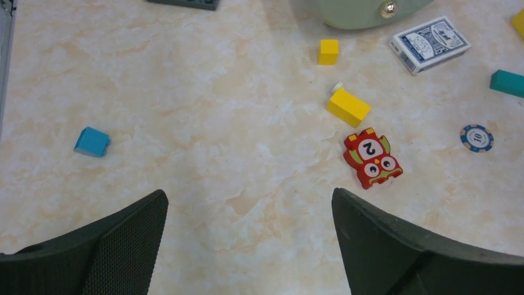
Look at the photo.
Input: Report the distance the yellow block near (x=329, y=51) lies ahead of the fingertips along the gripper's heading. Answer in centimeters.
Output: 29.5 cm
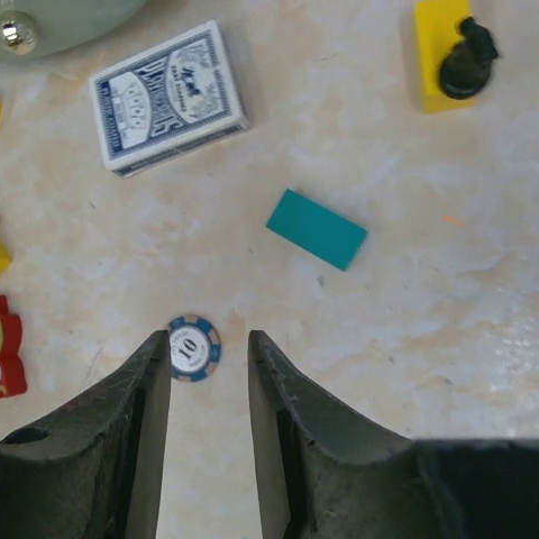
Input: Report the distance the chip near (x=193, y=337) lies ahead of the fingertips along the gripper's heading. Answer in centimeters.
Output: 7.8 cm
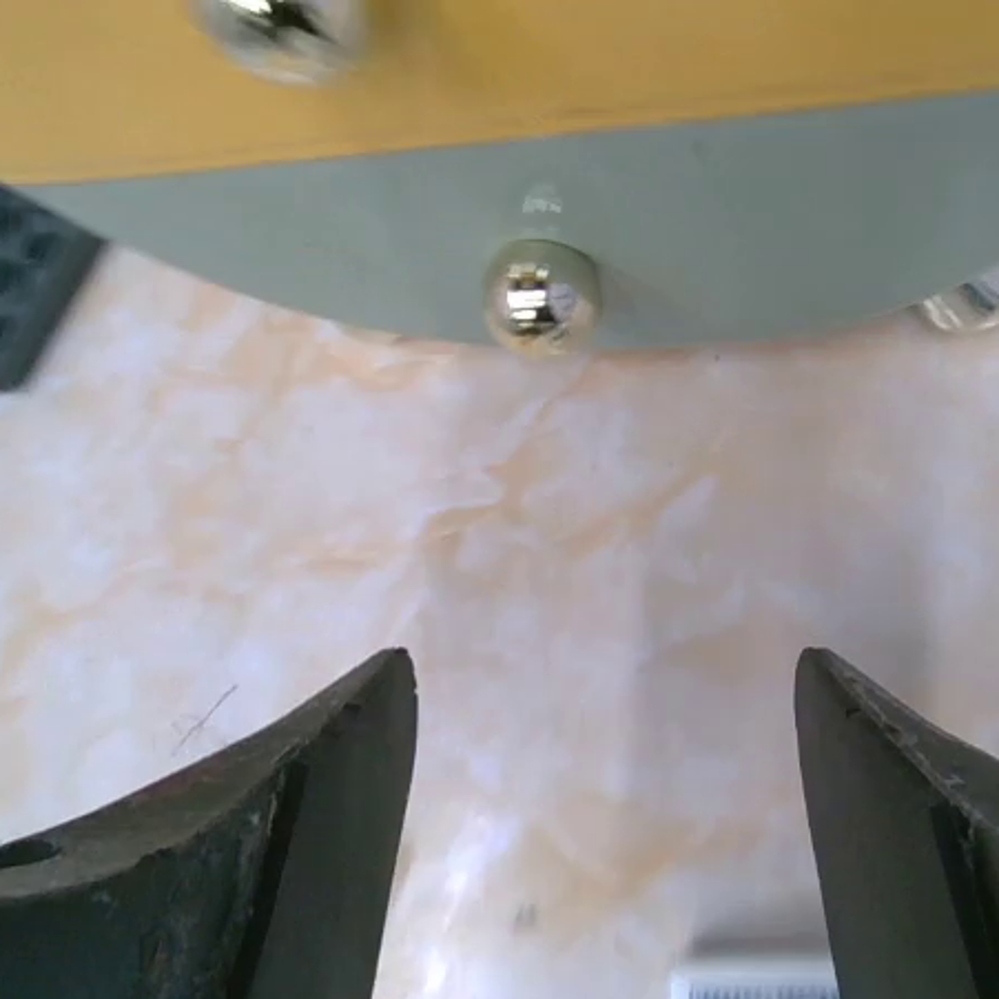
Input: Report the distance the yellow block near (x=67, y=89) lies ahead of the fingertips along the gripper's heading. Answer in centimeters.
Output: 6.9 cm
